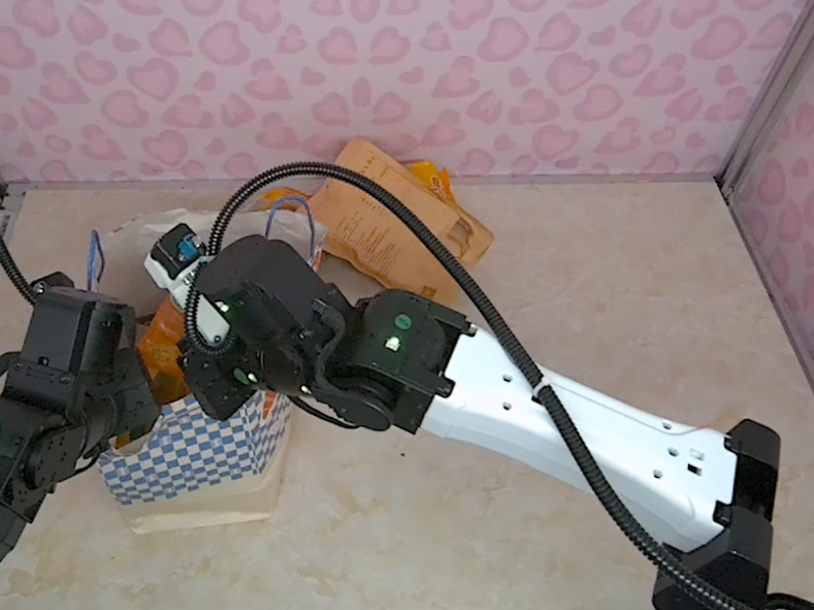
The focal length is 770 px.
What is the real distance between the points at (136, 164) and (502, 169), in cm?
59.2
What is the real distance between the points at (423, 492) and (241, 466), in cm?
23.9
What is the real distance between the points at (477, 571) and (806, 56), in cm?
81.8
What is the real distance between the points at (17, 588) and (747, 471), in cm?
73.9
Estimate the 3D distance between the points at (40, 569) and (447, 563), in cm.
45.1
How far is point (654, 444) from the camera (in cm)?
46.3
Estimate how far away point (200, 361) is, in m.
0.592
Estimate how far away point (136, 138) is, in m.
1.189
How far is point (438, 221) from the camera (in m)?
1.070
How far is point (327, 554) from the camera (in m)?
0.869
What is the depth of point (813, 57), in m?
1.059
